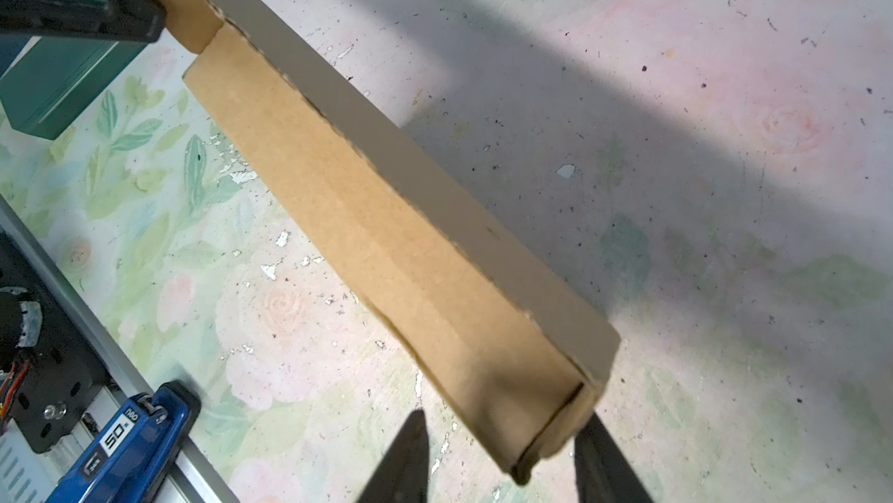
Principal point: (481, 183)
[request] Locate the blue stapler in 3D relative to the camera. Output x, y, z in mm, where the axes are x right, y down, z forward.
[reply] [-259, 178, 251]
